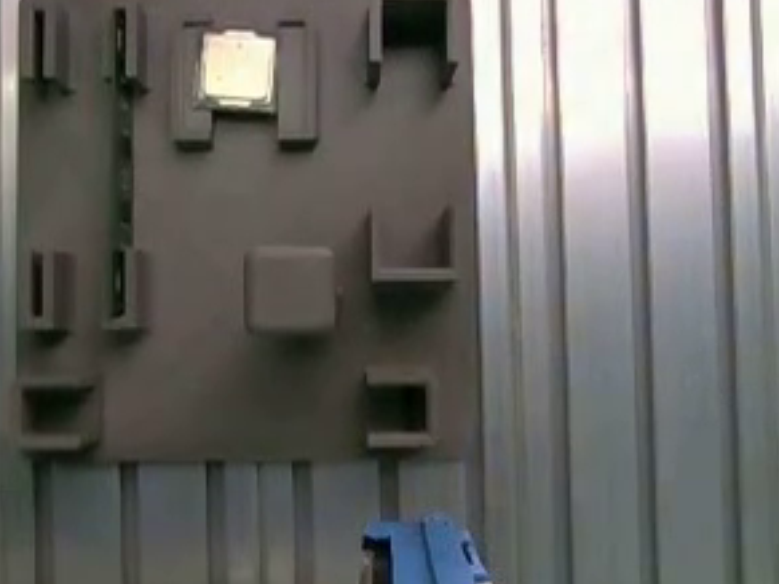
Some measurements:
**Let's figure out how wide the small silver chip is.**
3.3 centimeters

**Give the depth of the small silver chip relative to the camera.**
47.0 centimeters

